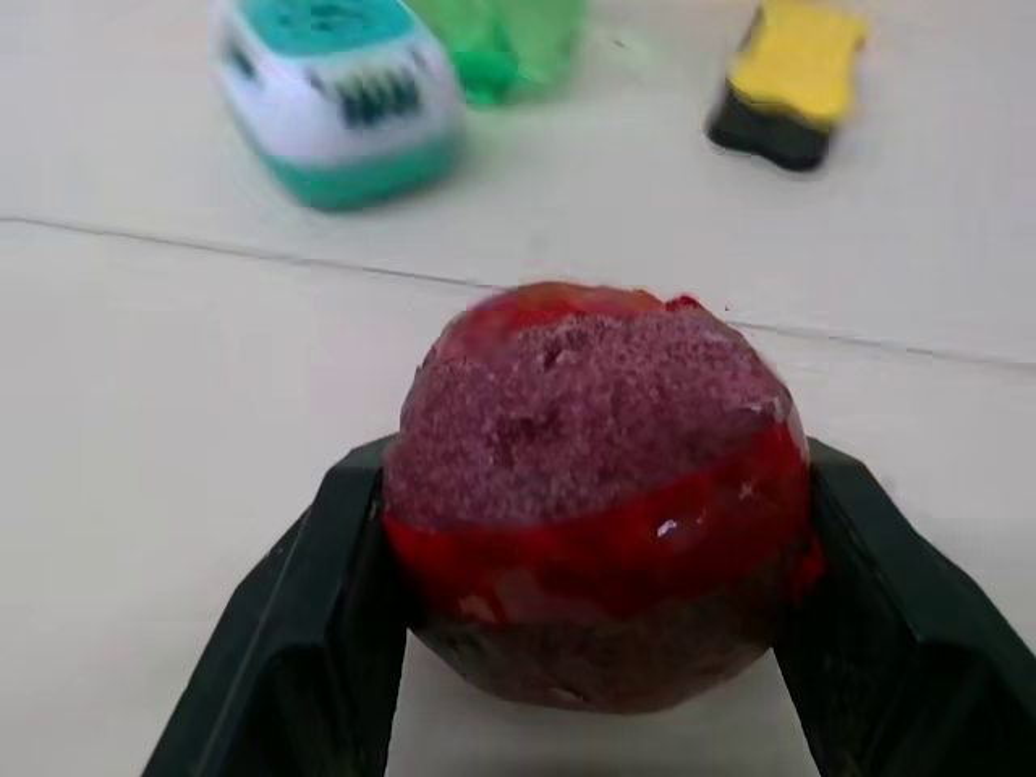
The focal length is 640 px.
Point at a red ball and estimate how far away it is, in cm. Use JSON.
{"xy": [599, 462], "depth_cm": 6.3}
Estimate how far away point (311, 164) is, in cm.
16.5
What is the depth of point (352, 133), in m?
0.162
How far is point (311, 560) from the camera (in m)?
0.065
